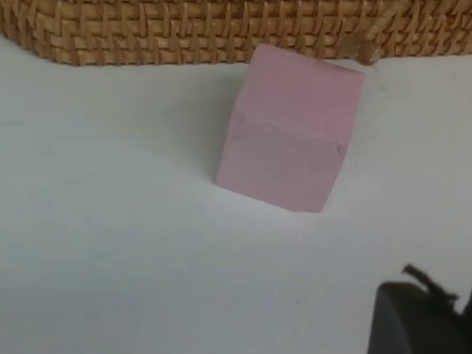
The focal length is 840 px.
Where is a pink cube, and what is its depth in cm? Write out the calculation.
Location: (298, 95)
Endpoints: (268, 202), (311, 58)
Apparent size = √((311 - 268)² + (202 - 58)²) = 150 px
Real size ≈ 4.7 cm
Depth = focal length · real size / apparent size = 840 · 4.7 / 150 = 26.3 cm
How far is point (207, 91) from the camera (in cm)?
30.1
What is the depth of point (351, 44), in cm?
31.1
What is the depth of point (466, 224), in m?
0.270
